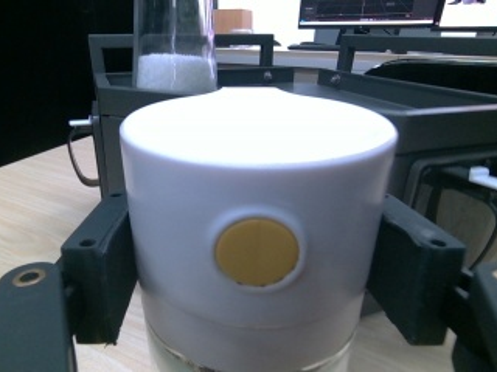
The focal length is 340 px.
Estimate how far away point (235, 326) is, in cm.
7.1
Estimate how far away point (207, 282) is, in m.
0.068
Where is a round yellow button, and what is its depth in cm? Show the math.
Pixel: (257, 251)
Opposite edges: (215, 251), (298, 251)
Span in pixels = 298 - 215 = 83 px
True span ≈ 1.6 cm
Distance = focal length × true span / span in pixels = 340 × 1.6 / 83 = 6.6 cm
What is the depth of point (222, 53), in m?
1.676
